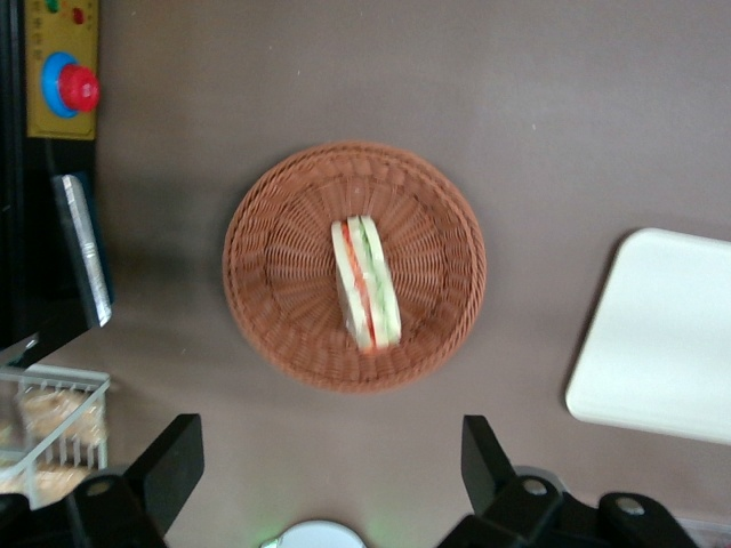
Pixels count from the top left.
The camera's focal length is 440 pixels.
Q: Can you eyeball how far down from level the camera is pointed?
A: 73°
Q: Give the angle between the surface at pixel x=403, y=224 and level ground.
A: 3°
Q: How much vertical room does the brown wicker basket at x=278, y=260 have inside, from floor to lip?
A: 4.4 centimeters
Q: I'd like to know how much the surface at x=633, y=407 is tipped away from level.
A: 1°
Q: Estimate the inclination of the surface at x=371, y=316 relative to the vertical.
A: 48°
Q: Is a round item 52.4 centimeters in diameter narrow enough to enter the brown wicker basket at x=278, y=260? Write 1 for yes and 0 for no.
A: 0
